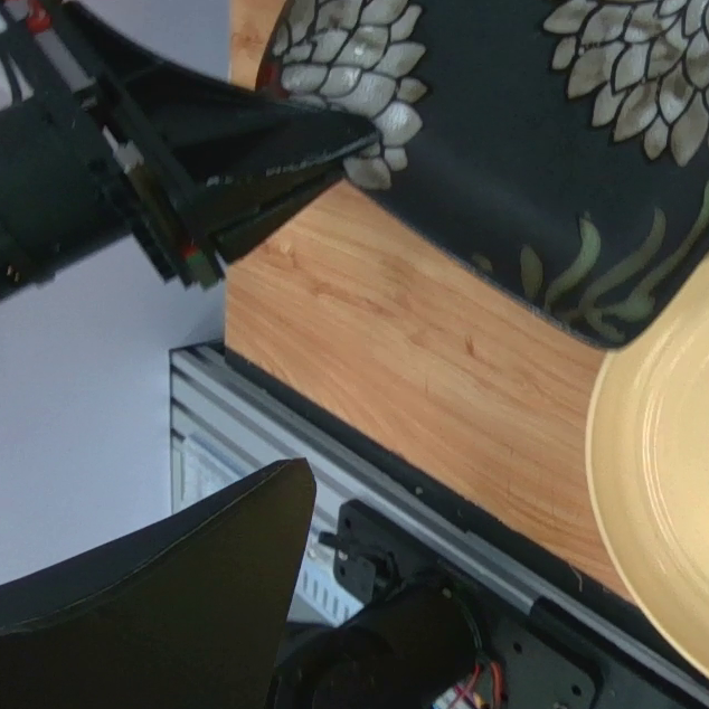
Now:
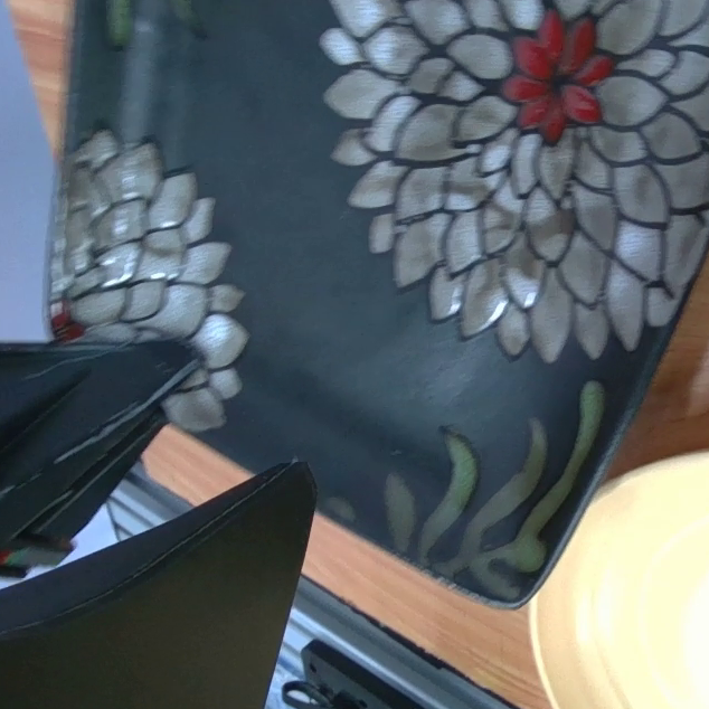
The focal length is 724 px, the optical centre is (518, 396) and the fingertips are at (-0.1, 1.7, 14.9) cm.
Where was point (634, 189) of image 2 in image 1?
out of view
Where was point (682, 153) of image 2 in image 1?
out of view
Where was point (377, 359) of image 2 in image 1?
[534, 153]
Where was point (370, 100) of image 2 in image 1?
out of view
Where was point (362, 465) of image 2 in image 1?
[504, 234]
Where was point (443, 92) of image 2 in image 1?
out of view
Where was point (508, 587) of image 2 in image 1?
[615, 333]
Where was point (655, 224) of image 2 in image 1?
out of view
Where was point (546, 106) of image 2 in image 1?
out of view
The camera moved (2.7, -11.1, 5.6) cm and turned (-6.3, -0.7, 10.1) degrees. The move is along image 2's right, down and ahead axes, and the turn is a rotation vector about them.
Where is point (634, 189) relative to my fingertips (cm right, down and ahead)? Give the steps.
Same point in image 1: out of view, so can't triangulate
Estimated depth ≈ 17.8 cm
Right of the camera = (x − centre x) × depth / focal length = (634 − 518) × 17.8 / 724 = 2.9 cm
Down from the camera = (y − centre y) × depth / focal length = (189 − 396) × 17.8 / 724 = -5.1 cm
Offset = (right, down, depth) − fingertips = (2.9, -5.1, 17.8) − (-0.1, 1.7, 14.9) = (3.0, -6.8, 2.9) cm
Between the fingers? no
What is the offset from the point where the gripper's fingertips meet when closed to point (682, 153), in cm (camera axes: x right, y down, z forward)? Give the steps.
Same point in image 1: out of view, so can't triangulate
Estimated depth ≈ 16.7 cm
Right of the camera = (x − centre x) × depth / focal length = (682 − 518) × 16.7 / 724 = 3.8 cm
Down from the camera = (y − centre y) × depth / focal length = (153 − 396) × 16.7 / 724 = -5.6 cm
Offset = (right, down, depth) − fingertips = (3.8, -5.6, 16.7) − (-0.1, 1.7, 14.9) = (3.9, -7.3, 1.8) cm
Between the fingers? no
